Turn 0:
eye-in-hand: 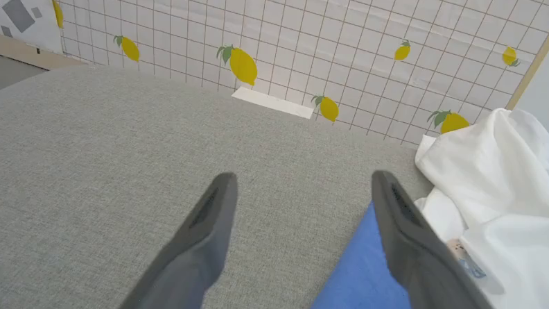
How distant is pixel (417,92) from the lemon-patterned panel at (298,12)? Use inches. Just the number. 14.1
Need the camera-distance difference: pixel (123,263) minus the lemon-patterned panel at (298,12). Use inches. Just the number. -24.3
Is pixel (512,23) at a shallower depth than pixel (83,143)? no
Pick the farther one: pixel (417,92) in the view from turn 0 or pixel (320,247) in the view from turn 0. pixel (417,92) in the view from turn 0
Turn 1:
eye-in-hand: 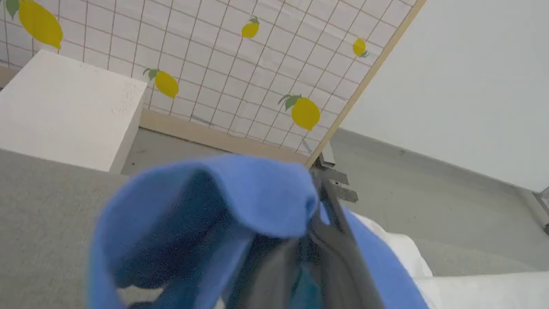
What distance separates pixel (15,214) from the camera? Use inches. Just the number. 10.9
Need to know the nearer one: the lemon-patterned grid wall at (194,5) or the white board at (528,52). lemon-patterned grid wall
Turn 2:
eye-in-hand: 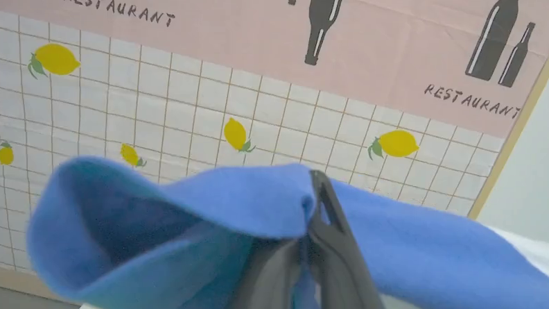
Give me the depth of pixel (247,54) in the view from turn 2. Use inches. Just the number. 21.6
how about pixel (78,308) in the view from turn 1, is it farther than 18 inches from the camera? no
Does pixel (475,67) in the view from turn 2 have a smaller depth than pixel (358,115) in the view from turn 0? yes
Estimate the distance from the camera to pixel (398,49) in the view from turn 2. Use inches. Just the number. 21.2
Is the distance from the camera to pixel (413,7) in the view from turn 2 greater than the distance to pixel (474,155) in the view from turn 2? no
